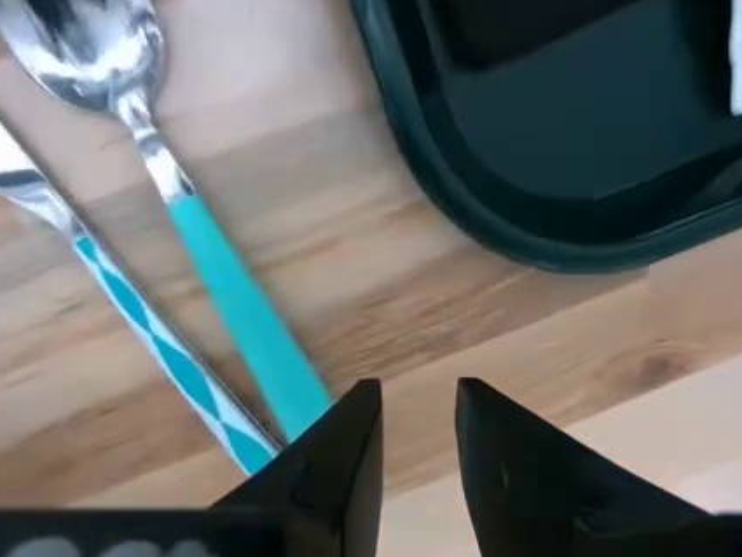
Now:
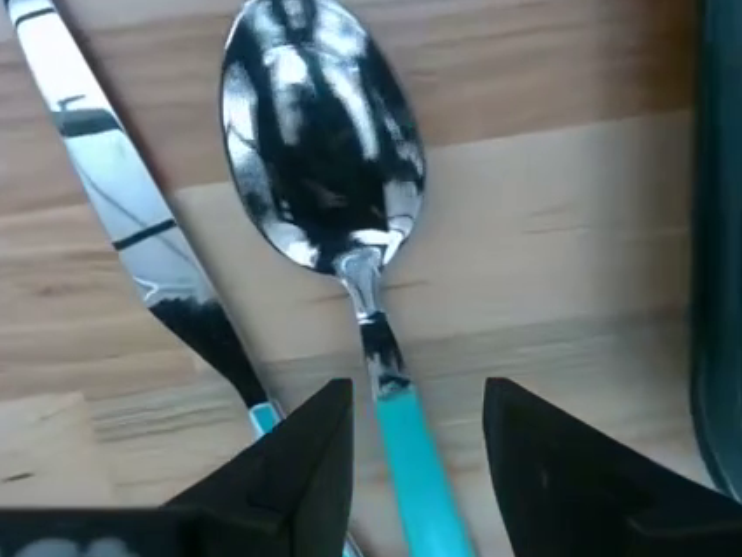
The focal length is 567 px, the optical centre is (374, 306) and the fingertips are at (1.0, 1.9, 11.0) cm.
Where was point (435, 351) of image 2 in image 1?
[210, 165]
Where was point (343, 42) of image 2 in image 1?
out of view
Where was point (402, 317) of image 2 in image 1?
[177, 145]
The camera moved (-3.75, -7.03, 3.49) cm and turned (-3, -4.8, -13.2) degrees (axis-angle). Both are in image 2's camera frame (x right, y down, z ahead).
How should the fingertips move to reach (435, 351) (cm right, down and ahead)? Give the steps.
In image 1: (210, 165)
Lens distortion: small
Without the rotation = (210, 165) rotated by (3, 4.8, 13.2) degrees = (297, 108)
Shift in y = 108 − 351 = -243 px
Pixels from centre = 108 − 306 = -198 px
Depth = (focal length × move down − pixels from centre × move ahead) / shift = (567 × (-7.03) − (-198) × 3.49) / (-243) = (-3986.01 − (-691.02)) / (-243) = -3294.99 / (-243) = 13.6 cm
Right of the camera = (x − centre x) × depth / focal length = (435 − 374) × 13.6 / 567 = 1.5 cm
Down from the camera = (y − centre y) × depth / focal length = (351 − 306) × 13.6 / 567 = 1.1 cm
Offset = (right, down, depth) − fingertips = (1.5, 1.1, 13.6) − (1.0, 1.9, 11.0) = (0.5, -0.8, 2.6) cm
Is that point where the fingertips would close? no
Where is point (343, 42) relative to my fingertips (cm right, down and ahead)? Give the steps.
In image 1: out of view, so can't triangulate
Estimated depth ≈ 10.9 cm
Right of the camera = (x − centre x) × depth / focal length = (343 − 374) × 10.9 / 567 = -0.6 cm
Down from the camera = (y − centre y) × depth / focal length = (42 − 306) × 10.9 / 567 = -5.1 cm
Offset = (right, down, depth) − fingertips = (-0.6, -5.1, 10.9) − (1.0, 1.9, 11.0) = (-1.6, -7.0, -0.1) cm
Is that point where the fingertips would close? no
